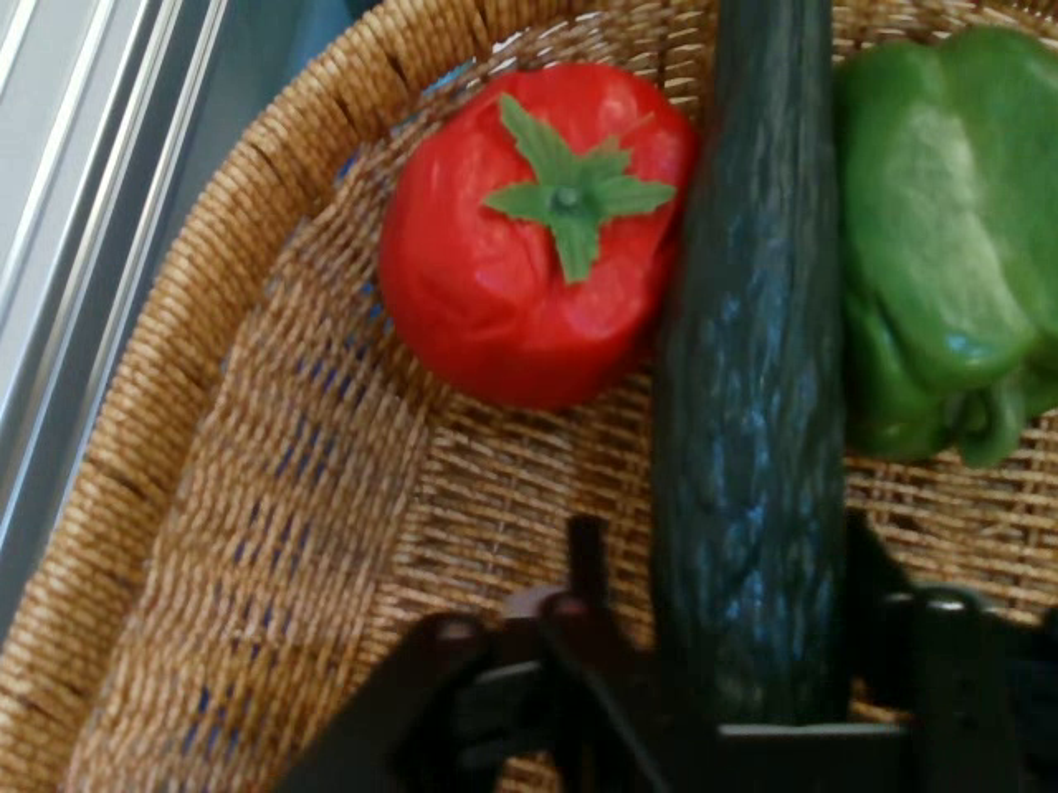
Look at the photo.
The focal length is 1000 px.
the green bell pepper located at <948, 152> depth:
0.19 m
